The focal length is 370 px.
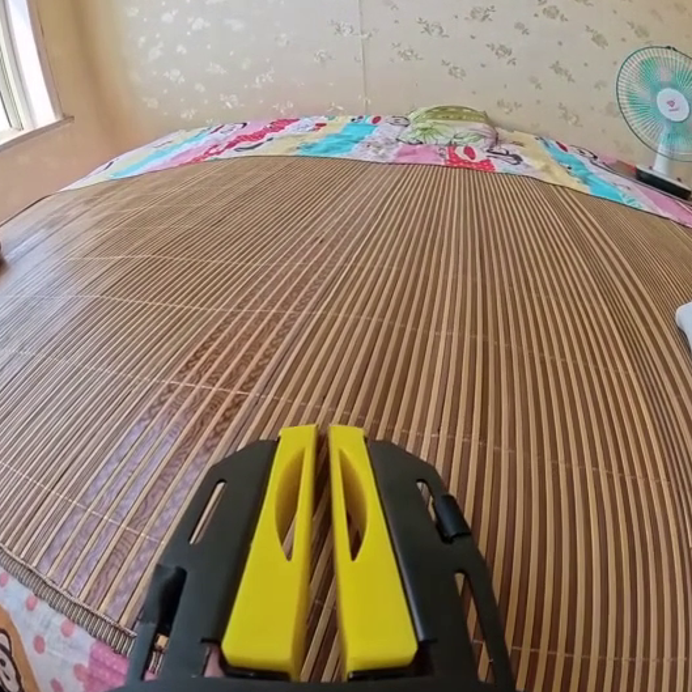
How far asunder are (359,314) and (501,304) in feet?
0.37

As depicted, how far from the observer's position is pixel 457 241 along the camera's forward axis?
0.37m

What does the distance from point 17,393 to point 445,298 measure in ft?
1.12

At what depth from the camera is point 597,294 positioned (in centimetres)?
29.9

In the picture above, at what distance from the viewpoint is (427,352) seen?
0.754 ft

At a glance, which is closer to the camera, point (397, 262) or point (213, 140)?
point (397, 262)

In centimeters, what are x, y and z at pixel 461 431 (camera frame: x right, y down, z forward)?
(5.9, 4.1, 18.0)

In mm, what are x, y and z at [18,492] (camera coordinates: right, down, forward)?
(-190, 72, 147)

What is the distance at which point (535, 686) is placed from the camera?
84mm

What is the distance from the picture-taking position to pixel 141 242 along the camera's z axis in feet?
1.39

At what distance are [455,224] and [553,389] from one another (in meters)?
0.26

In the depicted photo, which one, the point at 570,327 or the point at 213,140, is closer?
the point at 570,327

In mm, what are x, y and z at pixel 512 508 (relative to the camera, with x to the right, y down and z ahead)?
(76, 68, 144)

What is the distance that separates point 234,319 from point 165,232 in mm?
265

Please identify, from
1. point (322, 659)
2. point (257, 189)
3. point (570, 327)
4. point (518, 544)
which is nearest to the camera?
point (322, 659)

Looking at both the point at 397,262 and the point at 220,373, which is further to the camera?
the point at 397,262

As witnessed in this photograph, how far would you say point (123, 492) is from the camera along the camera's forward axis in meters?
0.15

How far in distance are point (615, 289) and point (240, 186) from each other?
0.55 metres

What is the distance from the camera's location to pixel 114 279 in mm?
345

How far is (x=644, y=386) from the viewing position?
20.8cm

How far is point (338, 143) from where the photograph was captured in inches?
34.50

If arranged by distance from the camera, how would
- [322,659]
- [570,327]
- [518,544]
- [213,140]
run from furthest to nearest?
[213,140] → [570,327] → [518,544] → [322,659]

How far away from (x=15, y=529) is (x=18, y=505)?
0.02m
